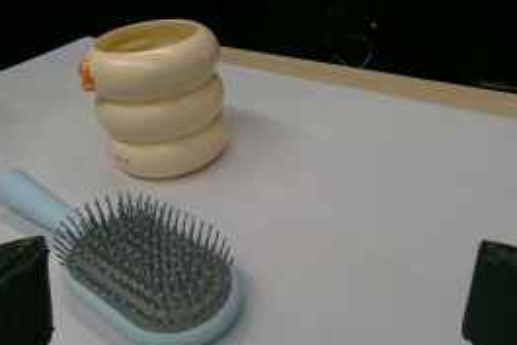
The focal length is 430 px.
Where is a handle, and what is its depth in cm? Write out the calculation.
Position in the image: (20, 193)
Edge pixels: (25, 217), (45, 188)
Span in the image = sqrt((45 - 25)^2 + (217 - 188)^2) = 35 px
Actual span: about 2.5 cm
Depth = focal length * actual span / span in the image = 430 * 2.5 / 35 = 30.7 cm
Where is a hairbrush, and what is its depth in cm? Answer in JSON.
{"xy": [149, 271], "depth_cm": 21.8}
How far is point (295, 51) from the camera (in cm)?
148.8
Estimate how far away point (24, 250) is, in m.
0.081
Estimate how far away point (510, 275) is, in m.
0.070
